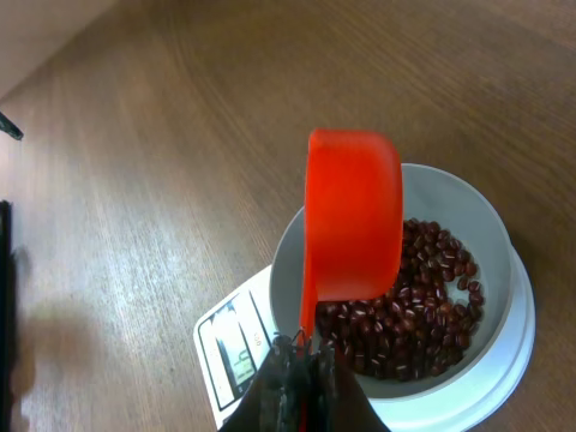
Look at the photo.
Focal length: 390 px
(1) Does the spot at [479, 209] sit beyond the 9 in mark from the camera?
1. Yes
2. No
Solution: 2
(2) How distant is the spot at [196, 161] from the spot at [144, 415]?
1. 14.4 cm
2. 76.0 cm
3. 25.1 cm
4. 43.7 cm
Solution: 3
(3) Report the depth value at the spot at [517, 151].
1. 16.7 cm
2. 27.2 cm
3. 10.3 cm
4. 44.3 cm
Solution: 2
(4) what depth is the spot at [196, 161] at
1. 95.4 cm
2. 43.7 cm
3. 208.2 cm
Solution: 2
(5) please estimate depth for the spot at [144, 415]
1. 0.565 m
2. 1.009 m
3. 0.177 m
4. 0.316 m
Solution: 4
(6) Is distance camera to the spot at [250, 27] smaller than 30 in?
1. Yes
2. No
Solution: 1
